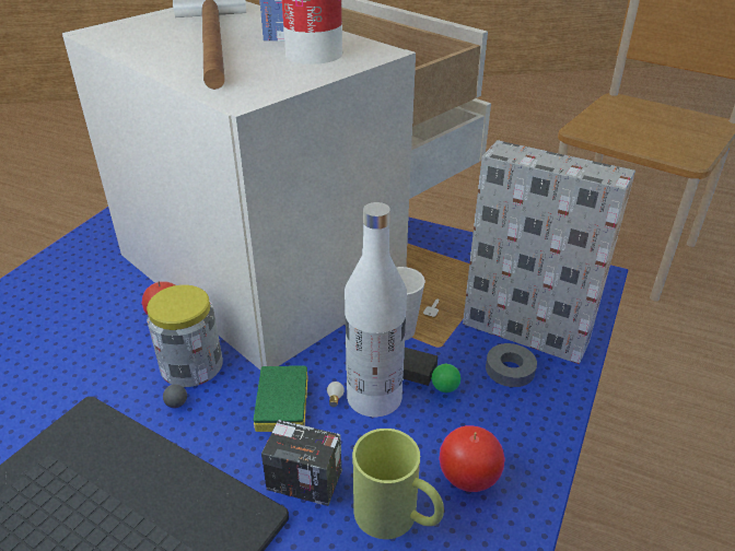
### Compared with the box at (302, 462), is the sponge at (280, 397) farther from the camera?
yep

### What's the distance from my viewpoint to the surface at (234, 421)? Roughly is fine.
The depth is 89 centimetres.

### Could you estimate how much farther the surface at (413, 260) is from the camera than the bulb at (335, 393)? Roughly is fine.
Around 28 centimetres, I think.

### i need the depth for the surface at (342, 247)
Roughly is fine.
96 centimetres from the camera.

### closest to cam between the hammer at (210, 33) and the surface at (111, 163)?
The hammer at (210, 33) is the nearer one.

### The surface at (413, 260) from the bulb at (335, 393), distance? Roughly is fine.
Somewhere around 36 centimetres.

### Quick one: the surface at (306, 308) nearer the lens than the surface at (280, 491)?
nope

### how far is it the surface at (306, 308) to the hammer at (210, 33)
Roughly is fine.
They're about 40 centimetres apart.

